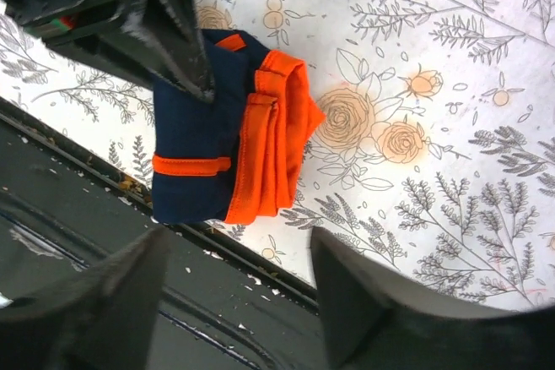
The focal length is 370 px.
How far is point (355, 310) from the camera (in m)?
0.092
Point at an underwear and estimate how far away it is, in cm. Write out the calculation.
Position in the image: (232, 140)
Edges: (236, 223), (240, 31)
Size in the image = √((240 − 236)² + (223 − 31)²) = 192 px
Actual size ≈ 12.1 cm
Distance = focal length × actual size / size in the image = 370 × 12.1 / 192 = 23.3 cm
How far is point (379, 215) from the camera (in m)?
0.245
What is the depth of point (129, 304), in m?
0.101
